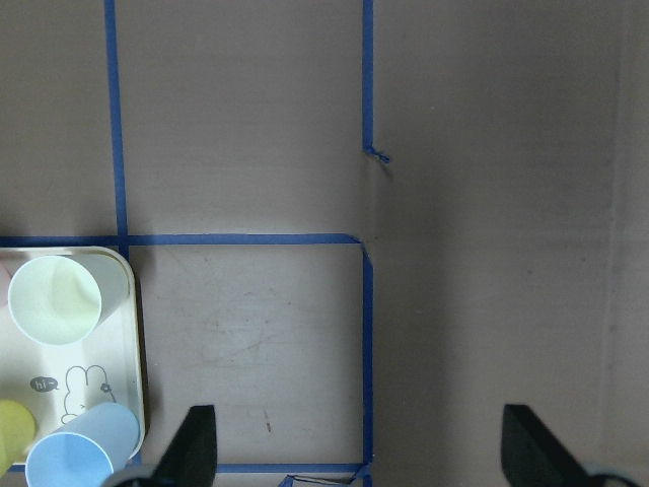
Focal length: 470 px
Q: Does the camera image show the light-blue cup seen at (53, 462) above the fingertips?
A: No
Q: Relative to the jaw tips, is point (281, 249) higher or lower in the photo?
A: Higher
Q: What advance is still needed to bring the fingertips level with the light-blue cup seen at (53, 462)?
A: 25 cm
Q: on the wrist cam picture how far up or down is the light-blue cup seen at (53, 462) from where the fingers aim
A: Down 17 cm
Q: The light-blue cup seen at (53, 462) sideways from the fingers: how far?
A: Left 26 cm
